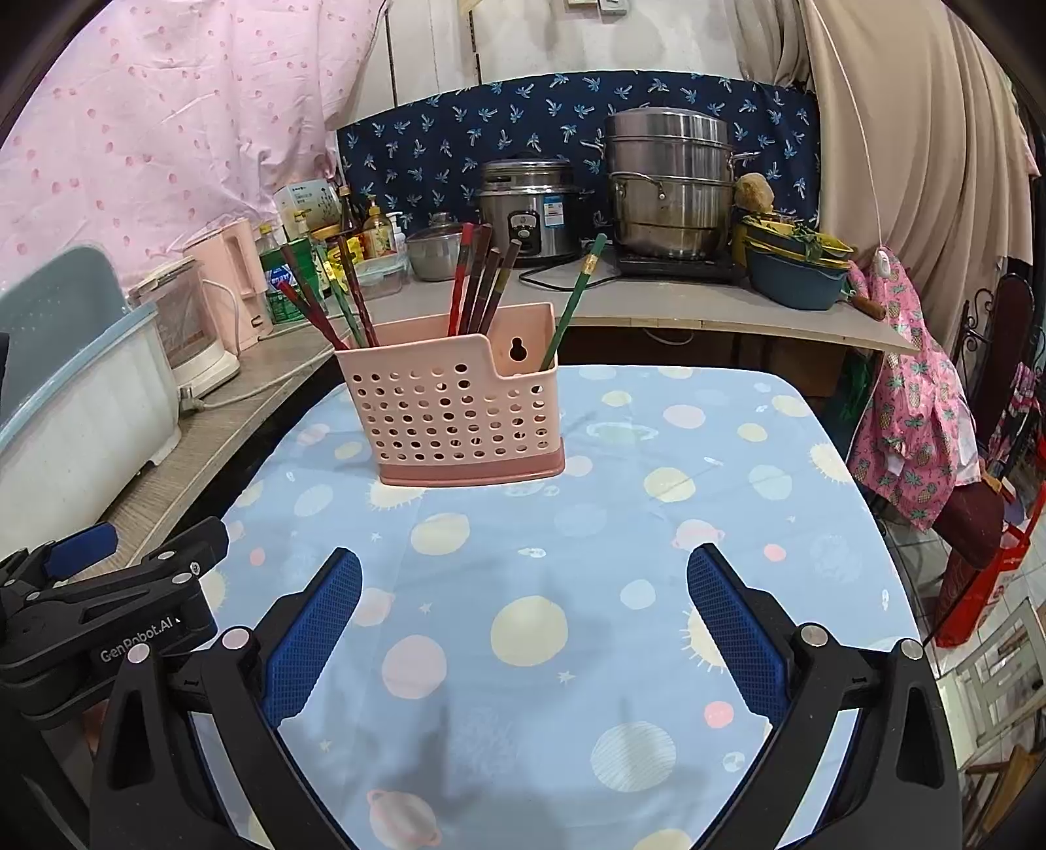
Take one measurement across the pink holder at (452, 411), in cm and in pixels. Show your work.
Actual span: about 15.8 cm
Edge pixels: (442, 314), (460, 485)
Span in the image = sqrt((460 - 442)^2 + (485 - 314)^2) = 172 px
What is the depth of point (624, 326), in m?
0.602
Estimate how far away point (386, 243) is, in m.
0.970
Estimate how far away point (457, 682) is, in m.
0.224
